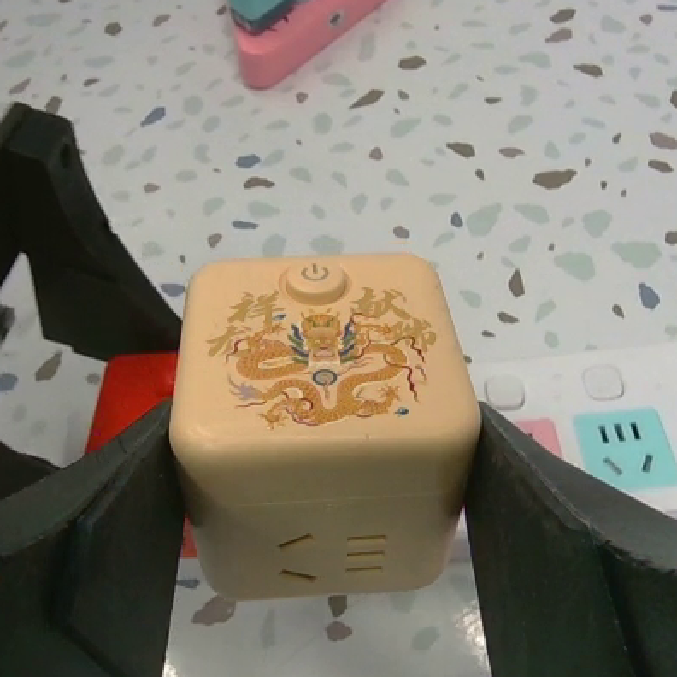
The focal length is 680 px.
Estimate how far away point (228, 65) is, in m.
0.484
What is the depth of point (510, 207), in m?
0.379
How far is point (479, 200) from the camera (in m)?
0.385
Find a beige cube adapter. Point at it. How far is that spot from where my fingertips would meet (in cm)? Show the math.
Where the fingertips would meet: at (326, 418), depth ~ 14.9 cm
Beige cube adapter: at (325, 411), depth ~ 11.7 cm
Ahead = object depth - fingertip depth = 11.7 - 14.9 = -3.2 cm
Right of the fingertips ~ 0.0 cm
Down from the fingertips ~ -0.5 cm
Straight-line distance = sqrt(ahead**2 + right**2 + down**2) = sqrt((-3.2)**2 + 0.0**2 + (-0.5)**2) = 3.2 cm
